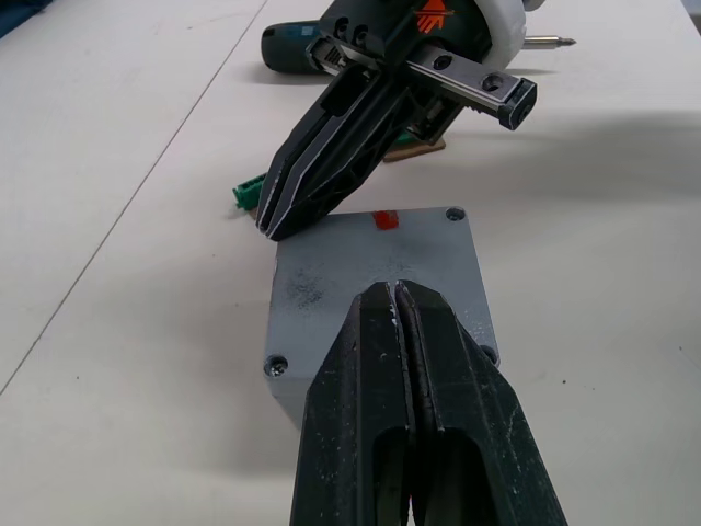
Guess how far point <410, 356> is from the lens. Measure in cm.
6.7 cm
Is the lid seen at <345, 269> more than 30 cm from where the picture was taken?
nope
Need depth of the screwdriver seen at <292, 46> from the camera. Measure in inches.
12.9 in
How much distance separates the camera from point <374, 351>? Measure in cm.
6.7 cm
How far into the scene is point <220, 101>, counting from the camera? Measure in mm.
358 mm
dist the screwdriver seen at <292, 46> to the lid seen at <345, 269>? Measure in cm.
25.2 cm
